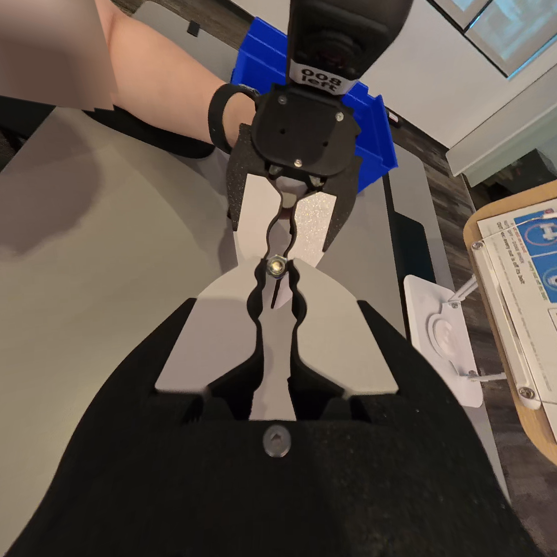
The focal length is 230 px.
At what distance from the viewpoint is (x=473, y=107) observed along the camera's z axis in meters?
2.487

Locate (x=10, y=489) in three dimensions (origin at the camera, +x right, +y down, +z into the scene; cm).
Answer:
(-20.2, 15.9, 17.6)

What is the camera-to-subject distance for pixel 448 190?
256.6 centimetres

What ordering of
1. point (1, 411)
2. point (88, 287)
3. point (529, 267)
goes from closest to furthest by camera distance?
point (1, 411) → point (88, 287) → point (529, 267)

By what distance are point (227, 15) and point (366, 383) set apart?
296.0 centimetres

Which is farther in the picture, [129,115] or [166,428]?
[129,115]

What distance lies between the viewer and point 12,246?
229 millimetres

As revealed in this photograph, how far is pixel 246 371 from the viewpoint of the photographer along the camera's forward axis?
68 millimetres

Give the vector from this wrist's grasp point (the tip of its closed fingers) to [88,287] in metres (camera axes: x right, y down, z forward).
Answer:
(-0.196, 0.020, 0.099)

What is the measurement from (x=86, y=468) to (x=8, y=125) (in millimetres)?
573

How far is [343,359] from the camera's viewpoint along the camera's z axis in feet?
0.232

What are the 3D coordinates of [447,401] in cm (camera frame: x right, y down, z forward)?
(4.3, 3.2, 6.0)

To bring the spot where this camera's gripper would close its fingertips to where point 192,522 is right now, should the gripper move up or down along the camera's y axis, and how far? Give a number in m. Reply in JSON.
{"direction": "down", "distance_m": 0.050}

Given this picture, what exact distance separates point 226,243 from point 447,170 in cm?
344.0

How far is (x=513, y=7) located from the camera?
1.886 metres

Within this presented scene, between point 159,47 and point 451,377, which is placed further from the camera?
point 451,377

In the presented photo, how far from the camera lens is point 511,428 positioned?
5.057ft

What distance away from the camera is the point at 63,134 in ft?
0.951

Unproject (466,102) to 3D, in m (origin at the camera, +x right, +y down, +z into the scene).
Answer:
(1.974, -1.843, 2.451)

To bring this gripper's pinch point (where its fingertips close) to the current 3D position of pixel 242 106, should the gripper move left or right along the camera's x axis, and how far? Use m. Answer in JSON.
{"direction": "left", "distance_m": 0.034}

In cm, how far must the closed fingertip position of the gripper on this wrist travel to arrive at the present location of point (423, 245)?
52.2

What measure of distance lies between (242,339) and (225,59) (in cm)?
63.0

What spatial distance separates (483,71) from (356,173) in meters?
3.367

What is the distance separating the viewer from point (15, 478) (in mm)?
179

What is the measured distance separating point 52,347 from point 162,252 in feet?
0.447

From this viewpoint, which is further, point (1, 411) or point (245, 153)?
point (1, 411)

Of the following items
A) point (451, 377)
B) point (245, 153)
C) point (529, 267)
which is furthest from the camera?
point (451, 377)
